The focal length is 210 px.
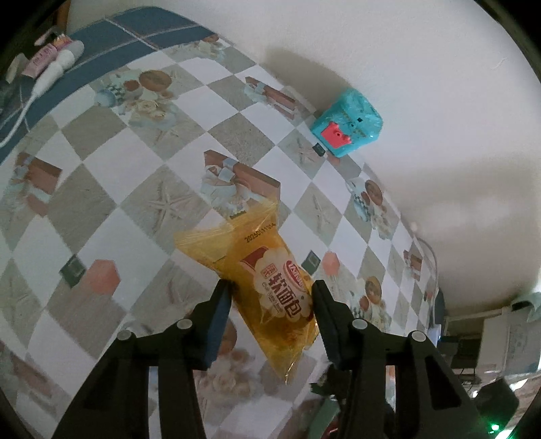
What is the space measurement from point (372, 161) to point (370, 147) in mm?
30

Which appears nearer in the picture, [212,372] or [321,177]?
[212,372]

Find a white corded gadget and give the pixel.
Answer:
(57, 67)

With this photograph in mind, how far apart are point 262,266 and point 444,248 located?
0.52m

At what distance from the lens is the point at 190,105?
0.20 metres

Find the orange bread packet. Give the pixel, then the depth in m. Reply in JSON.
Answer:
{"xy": [270, 280], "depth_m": 0.102}

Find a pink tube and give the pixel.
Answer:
(44, 57)

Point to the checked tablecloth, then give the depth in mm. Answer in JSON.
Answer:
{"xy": [118, 209], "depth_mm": 144}

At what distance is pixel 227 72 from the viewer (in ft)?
0.80

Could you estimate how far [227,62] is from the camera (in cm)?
24.7

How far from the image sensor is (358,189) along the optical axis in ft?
1.05

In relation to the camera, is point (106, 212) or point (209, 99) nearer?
point (106, 212)

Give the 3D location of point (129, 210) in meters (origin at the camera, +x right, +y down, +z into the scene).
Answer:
(-0.121, -0.019, 0.149)

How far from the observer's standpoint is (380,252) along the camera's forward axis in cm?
31.2

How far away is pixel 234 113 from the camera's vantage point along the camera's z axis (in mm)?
229

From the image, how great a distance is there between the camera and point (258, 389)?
0.17 meters

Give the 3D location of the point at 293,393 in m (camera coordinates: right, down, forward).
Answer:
(0.027, 0.182, 0.180)

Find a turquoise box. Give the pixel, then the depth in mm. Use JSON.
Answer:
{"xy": [348, 123], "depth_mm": 241}

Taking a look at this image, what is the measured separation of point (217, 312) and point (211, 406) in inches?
5.63

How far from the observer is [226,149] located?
0.21m

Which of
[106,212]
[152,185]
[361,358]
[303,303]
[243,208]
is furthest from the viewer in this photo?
[243,208]

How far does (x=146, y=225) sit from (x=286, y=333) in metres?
0.14

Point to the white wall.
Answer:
[372,50]
